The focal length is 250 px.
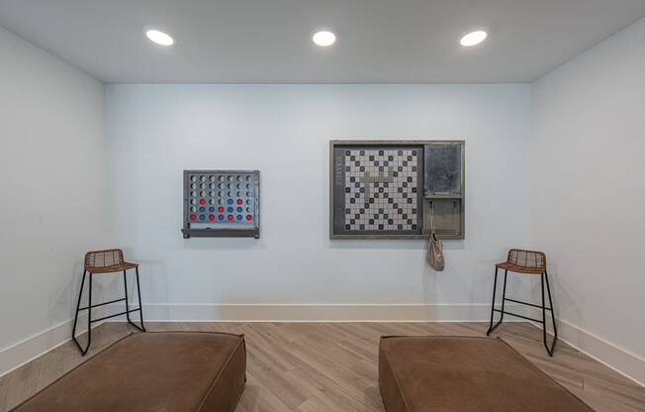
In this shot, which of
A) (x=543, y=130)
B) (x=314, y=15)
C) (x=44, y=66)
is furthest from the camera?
(x=543, y=130)

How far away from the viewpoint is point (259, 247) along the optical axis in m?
2.46

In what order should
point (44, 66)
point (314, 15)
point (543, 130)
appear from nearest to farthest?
point (314, 15)
point (44, 66)
point (543, 130)

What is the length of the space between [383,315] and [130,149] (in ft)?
9.70

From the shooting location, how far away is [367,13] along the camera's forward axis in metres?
1.55

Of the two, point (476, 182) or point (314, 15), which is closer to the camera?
point (314, 15)

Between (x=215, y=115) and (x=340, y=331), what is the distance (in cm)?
236

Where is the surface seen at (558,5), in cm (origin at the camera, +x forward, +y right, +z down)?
(150, 141, -120)

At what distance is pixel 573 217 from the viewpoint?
2.05m

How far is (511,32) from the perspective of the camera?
172 cm

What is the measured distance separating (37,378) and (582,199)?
163 inches

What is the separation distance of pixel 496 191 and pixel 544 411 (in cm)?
198

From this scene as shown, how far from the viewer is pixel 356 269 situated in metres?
2.47

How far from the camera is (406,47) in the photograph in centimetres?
188

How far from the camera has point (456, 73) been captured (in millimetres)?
2262

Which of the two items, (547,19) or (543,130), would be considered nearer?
(547,19)

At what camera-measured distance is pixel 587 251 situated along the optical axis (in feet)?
6.40

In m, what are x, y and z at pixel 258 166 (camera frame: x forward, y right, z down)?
(2.46, -0.63, -0.38)

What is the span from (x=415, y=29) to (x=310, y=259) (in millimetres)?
2034

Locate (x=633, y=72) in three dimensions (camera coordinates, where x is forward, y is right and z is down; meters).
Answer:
(1.68, 2.08, -0.89)

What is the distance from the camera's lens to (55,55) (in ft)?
6.64

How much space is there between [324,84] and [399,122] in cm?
81

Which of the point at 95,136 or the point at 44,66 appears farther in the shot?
the point at 95,136
